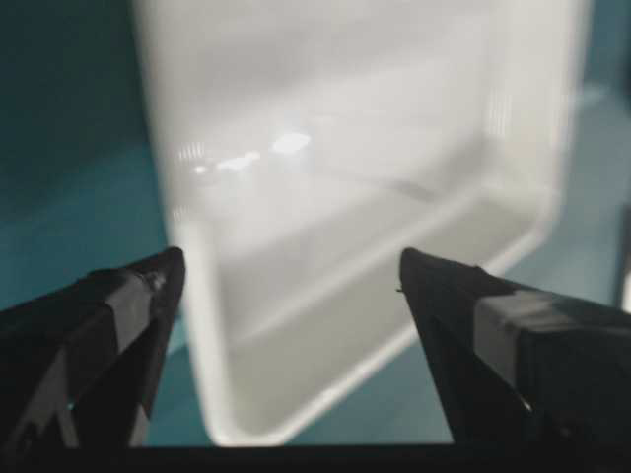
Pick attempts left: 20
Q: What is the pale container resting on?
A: A teal surface
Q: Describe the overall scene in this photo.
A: A blurry white, shallow rectangular container with rounded corners lies at an angle on a teal surface. Two dark gripper fingers reach in from the lower left and lower right, and bright reflections show on the container's inside.
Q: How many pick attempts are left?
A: 20 pick attempts
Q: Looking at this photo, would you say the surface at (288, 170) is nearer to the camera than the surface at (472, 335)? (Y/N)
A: N
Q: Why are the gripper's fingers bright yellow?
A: The gripper's fingers are not bright yellow; they are mostly black or dark grey.
